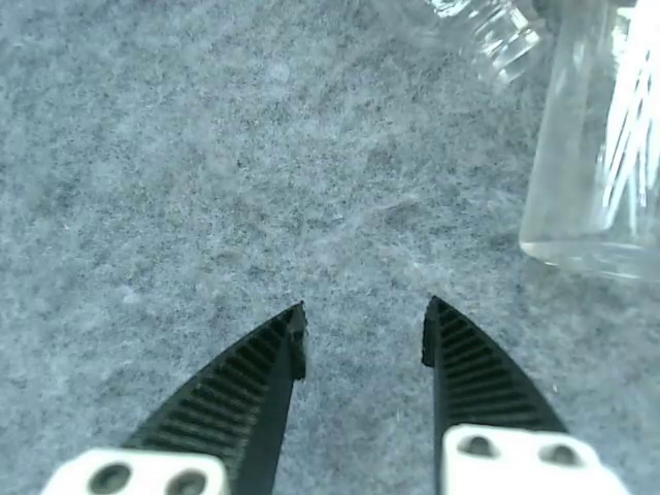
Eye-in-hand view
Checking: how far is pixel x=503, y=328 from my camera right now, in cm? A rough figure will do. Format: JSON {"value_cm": 13}
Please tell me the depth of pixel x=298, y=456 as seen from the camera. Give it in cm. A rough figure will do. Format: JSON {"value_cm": 14}
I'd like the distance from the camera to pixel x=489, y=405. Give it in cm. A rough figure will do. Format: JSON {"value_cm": 9}
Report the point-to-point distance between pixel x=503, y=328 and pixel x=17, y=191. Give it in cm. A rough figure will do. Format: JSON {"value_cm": 16}
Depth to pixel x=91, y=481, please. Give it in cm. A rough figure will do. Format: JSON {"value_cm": 7}
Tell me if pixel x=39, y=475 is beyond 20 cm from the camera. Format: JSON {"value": false}
